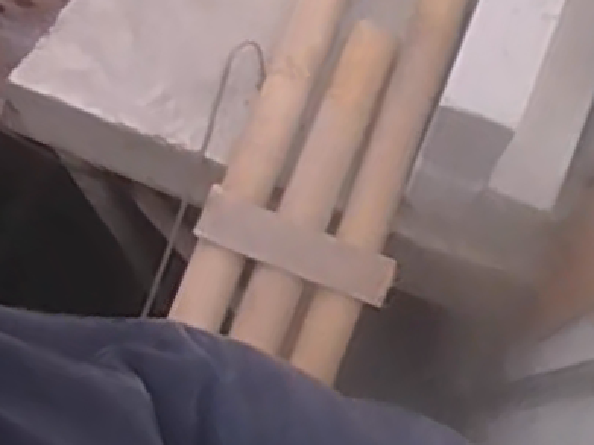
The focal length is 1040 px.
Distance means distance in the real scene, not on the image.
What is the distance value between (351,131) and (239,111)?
19.2cm

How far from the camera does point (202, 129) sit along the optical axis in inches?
66.82

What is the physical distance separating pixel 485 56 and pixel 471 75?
0.029 m

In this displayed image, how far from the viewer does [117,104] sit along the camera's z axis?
5.610 ft

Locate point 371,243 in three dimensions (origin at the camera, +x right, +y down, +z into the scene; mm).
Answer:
(116, 33, 1616)

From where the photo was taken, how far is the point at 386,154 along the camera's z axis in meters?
1.627

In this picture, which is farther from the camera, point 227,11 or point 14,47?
point 227,11

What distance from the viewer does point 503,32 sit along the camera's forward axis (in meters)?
1.307

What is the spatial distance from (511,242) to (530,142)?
5.84 inches

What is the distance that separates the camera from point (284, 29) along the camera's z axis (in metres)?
1.673

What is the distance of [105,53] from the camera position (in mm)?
1712

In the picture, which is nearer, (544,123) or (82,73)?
(544,123)

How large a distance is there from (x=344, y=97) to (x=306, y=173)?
13.4 cm

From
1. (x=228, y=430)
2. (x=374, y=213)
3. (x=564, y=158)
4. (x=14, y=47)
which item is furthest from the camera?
(x=374, y=213)

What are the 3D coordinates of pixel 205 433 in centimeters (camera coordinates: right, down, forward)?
(-3.6, 8.3, 40.8)

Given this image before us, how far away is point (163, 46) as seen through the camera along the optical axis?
172.9 centimetres

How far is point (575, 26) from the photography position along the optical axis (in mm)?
1606

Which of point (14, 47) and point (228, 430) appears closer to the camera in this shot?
point (14, 47)

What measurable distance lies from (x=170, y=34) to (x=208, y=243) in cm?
39.6

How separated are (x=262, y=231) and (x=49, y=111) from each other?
459 millimetres

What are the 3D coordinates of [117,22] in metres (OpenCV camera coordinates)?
(-0.299, -0.334, 1.740)

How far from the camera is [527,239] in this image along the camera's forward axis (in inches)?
58.96

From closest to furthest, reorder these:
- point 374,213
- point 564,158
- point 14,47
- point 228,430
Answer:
point 14,47 → point 228,430 → point 564,158 → point 374,213
